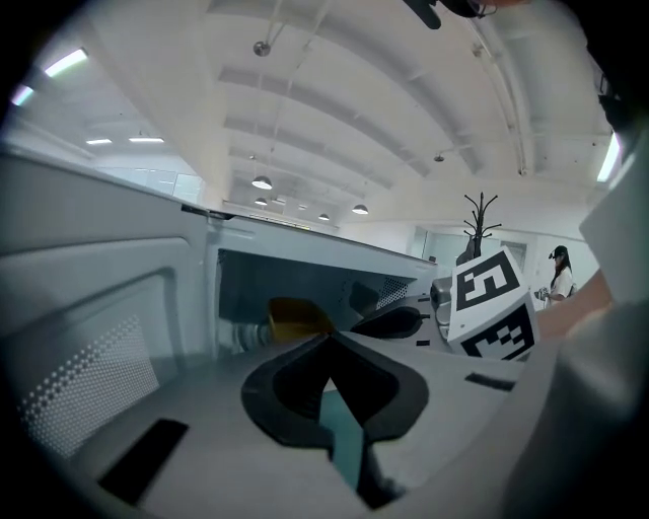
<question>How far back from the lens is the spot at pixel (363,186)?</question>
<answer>Approximately 506 cm</answer>
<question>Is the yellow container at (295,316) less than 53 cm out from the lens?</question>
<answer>Yep</answer>
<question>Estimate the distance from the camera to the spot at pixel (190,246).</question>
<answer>Approximately 9 cm</answer>
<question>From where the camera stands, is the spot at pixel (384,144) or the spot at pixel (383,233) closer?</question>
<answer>The spot at pixel (384,144)</answer>
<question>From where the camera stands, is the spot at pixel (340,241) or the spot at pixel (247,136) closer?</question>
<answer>The spot at pixel (340,241)</answer>
